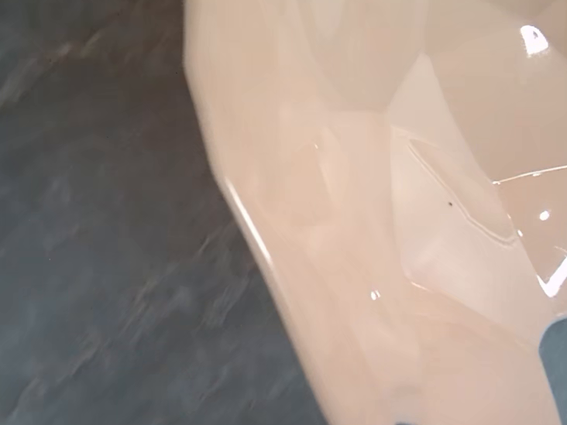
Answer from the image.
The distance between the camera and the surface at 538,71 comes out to 8.7 inches.
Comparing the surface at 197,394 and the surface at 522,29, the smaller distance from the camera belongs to the surface at 197,394.
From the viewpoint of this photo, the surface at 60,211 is 5.2 inches away.
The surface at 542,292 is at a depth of 8.5 inches.
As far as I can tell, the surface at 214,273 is 6.8 inches from the camera.
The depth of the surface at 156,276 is 6.2 inches.
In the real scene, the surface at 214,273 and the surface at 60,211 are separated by 2.2 inches, point to point.
